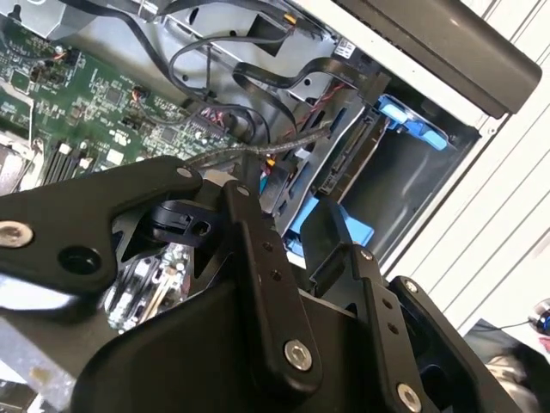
[request] What is the true 3D distance from point column 318, row 37 to point column 69, row 181? A rough figure will do.
[reply] about 0.20 m
[request] Compute the depth of point column 155, row 249 in camera coordinates. A rough figure will do.
[reply] about 0.10 m
[request] Measure point column 542, row 163 to point column 145, row 268, straight line. A rough figure will do.
[reply] about 0.46 m
[request] point column 542, row 163 or point column 276, row 249 nearer to camera
[reply] point column 276, row 249
[request] distance camera point column 234, row 387
A rough figure will do.
[reply] about 0.06 m
[request] Looking at this photo, would you say point column 145, row 268 is nearer to the camera than point column 318, row 37?
[reply] no
